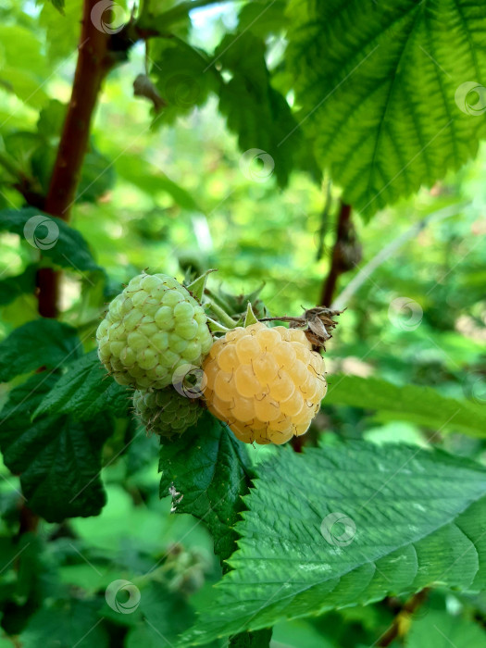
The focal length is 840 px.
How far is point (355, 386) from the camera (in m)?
0.184
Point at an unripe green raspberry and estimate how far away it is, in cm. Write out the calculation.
Pixel: (153, 332)
Endpoints: (114, 377), (188, 292)
Size in the image = √((188 - 114)² + (377 - 292)²) = 113 px
Real size ≈ 1.7 cm
Distance from the camera = focal length · real size / size in the image = 840 · 1.7 / 113 = 12.6 cm
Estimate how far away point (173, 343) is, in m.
0.128
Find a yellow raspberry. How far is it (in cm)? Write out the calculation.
Pixel: (265, 382)
Endpoints: (210, 350), (316, 413)
Size in the image = √((316 - 210)² + (413 - 350)²) = 123 px
Real size ≈ 1.9 cm
Distance from the camera = focal length · real size / size in the image = 840 · 1.9 / 123 = 13.0 cm
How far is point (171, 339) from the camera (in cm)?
12.8
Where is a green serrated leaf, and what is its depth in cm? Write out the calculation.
Pixel: (255, 110)
Endpoints: (233, 34), (280, 184)
Size in the image = √((280 - 233)² + (184 - 34)²) = 157 px
Real size ≈ 3.4 cm
Distance from the camera = focal length · real size / size in the image = 840 · 3.4 / 157 = 18.2 cm
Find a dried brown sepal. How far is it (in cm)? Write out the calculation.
Pixel: (313, 324)
Endpoints: (260, 320), (336, 326)
Size in the image = √((336 - 260)² + (326 - 320)²) = 76 px
Real size ≈ 1.3 cm
Distance from the camera = focal length · real size / size in the image = 840 · 1.3 / 76 = 14.4 cm
